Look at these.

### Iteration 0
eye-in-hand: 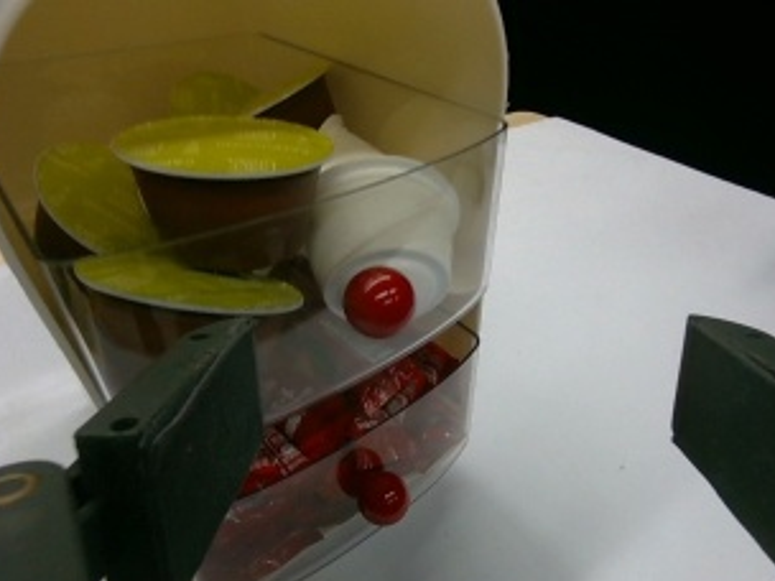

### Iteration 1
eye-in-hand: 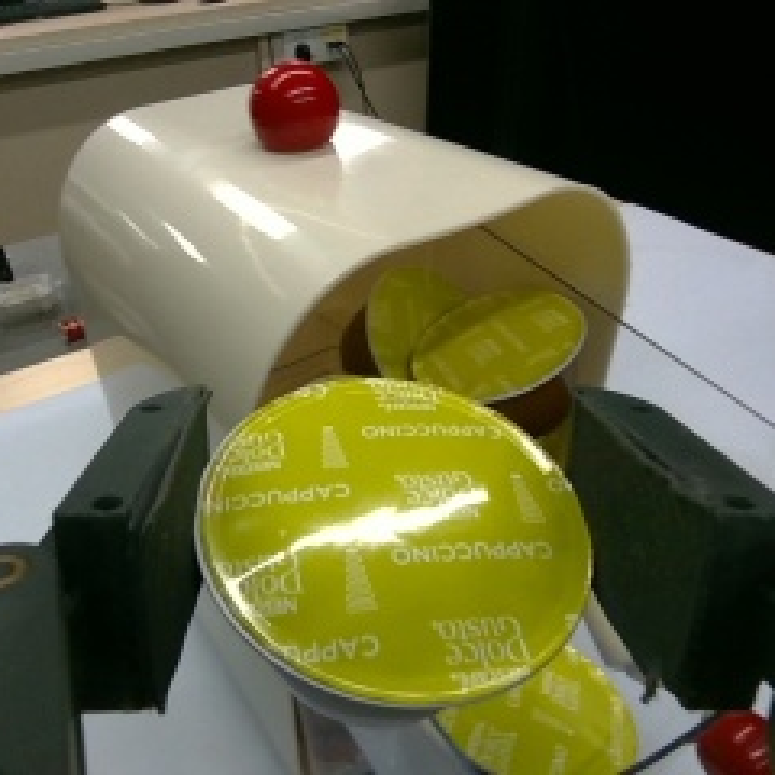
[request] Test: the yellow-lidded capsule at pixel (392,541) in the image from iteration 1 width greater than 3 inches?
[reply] nope
